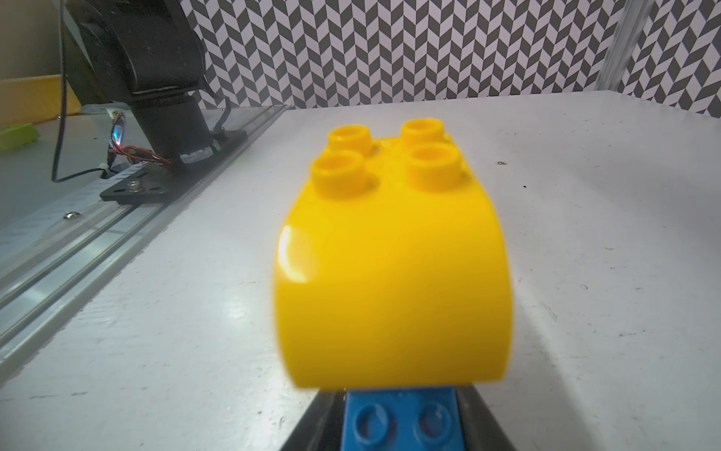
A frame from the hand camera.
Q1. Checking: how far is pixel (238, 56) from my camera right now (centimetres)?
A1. 48.4 centimetres or so.

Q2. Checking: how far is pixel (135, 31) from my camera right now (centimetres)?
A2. 22.3 centimetres or so.

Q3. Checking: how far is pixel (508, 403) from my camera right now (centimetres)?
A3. 10.0 centimetres or so.

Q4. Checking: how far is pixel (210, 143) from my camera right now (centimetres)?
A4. 30.3 centimetres or so.

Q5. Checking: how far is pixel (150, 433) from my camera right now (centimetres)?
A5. 9.8 centimetres or so.

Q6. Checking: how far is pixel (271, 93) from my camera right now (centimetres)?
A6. 51.7 centimetres or so.

